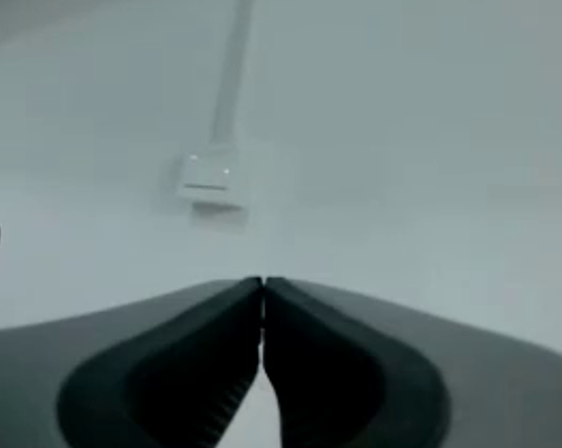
Query: How far into the scene is the point at (308,41), counting from the camera?
Options: 144.7 centimeters | 44.6 centimeters | 260.5 centimeters | 80.3 centimeters
Result: 44.6 centimeters
Query: How far from the point at (308,41) is the point at (172,171)?
Options: 52.3 centimeters | 30.0 centimeters | 91.2 centimeters
Result: 30.0 centimeters
Query: the point at (462,154) or the point at (107,244) nearer to camera
Options: the point at (462,154) | the point at (107,244)
Result: the point at (462,154)
Query: how far apart the point at (511,109) and the point at (201,280)
Options: 31.4 centimeters | 46.8 centimeters
Result: 46.8 centimeters
Query: How far is the point at (201,280) from me, looking through this camera?
Options: 93.2 centimeters | 44.4 centimeters
Result: 44.4 centimeters
Query: Could you estimate how far the point at (172,171) is from the camera?
Options: 8.5 centimeters | 15.2 centimeters | 48.2 centimeters | 27.0 centimeters
Result: 48.2 centimeters
